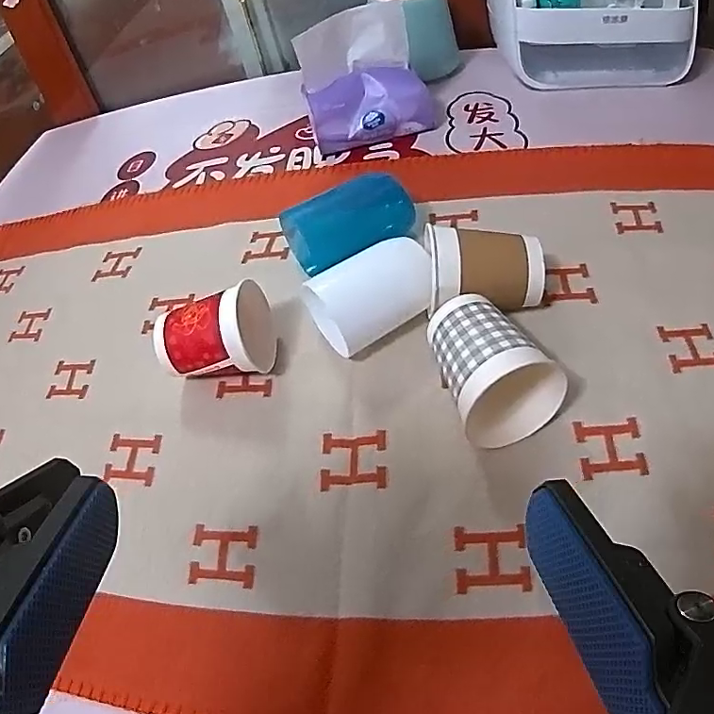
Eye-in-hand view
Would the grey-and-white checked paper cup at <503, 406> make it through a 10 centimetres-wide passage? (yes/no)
Yes
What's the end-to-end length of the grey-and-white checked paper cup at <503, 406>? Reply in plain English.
The estimated length of the grey-and-white checked paper cup at <503, 406> is 10.6 centimetres.
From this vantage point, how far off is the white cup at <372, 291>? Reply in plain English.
The range from the camera to the white cup at <372, 291> is 43.0 centimetres.
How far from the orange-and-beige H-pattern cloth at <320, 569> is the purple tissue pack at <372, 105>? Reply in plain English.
The orange-and-beige H-pattern cloth at <320, 569> lies at a distance from the purple tissue pack at <372, 105> of about 49.4 centimetres.
